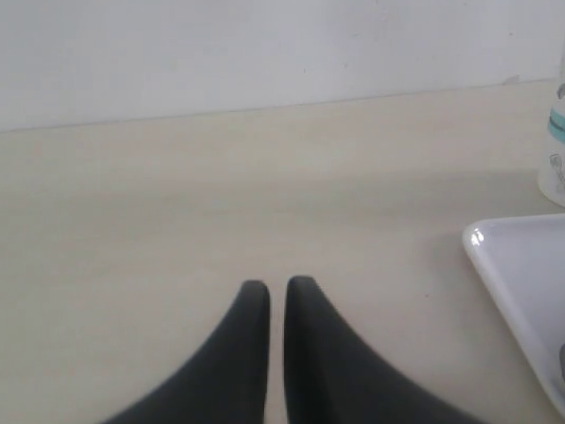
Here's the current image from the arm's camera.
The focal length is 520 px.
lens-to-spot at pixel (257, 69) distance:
0.62 m
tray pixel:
(531, 288)
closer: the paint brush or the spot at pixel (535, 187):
Not in view
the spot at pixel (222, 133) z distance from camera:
0.60 m
